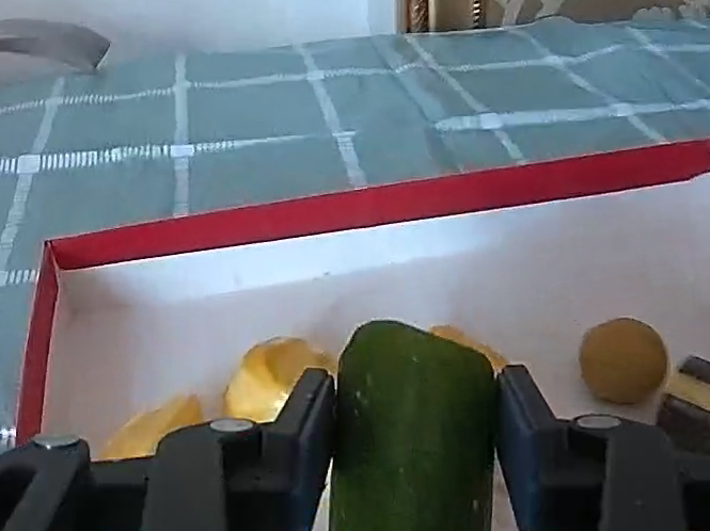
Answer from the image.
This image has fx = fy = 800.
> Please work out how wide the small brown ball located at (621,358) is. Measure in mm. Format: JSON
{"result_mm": 30}
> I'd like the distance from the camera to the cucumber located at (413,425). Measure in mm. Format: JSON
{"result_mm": 131}
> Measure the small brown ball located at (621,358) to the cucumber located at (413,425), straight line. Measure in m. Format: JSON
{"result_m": 0.146}
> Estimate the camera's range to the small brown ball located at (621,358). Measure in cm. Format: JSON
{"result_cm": 25.8}
